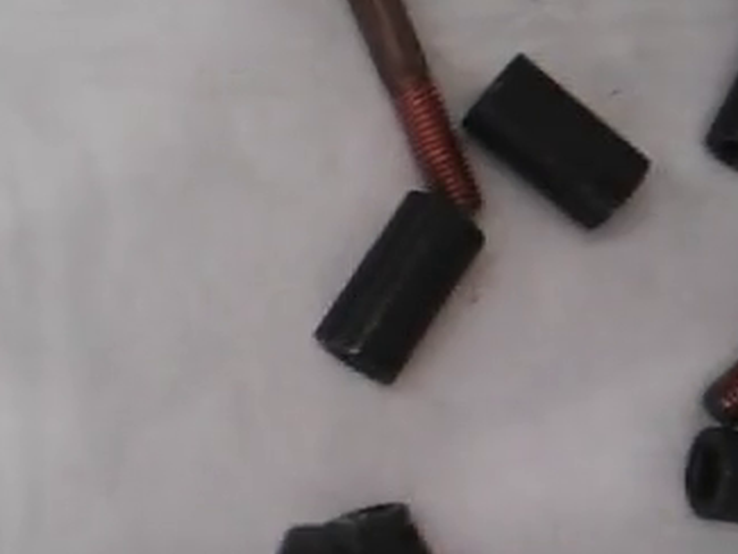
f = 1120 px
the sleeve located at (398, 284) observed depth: 20 cm
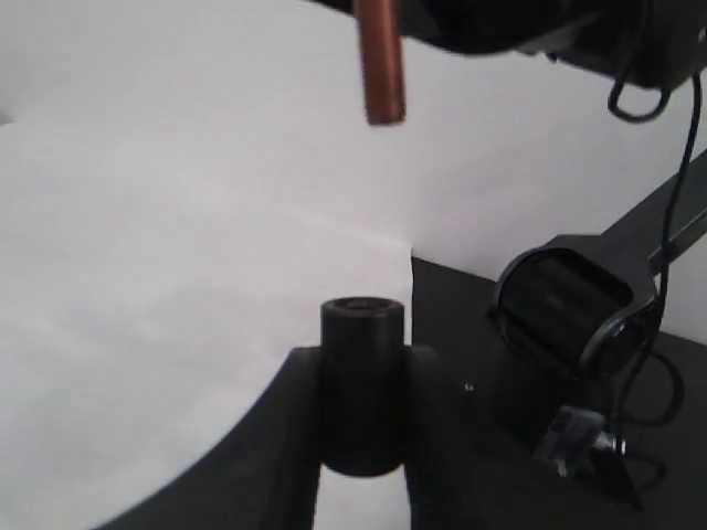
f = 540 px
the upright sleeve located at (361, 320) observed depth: 11 cm
